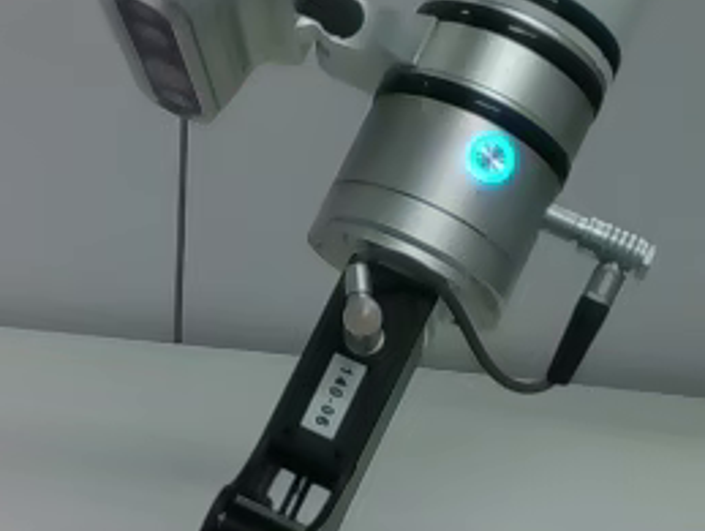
Of the spot at <200, 273> and the spot at <415, 502>, the lower depth value goes to the spot at <415, 502>.
Of the spot at <349, 363> and the spot at <537, 368>, the lower depth value goes to the spot at <349, 363>.
Of the spot at <284, 314> and the spot at <344, 450>, the lower depth value goes to the spot at <344, 450>.
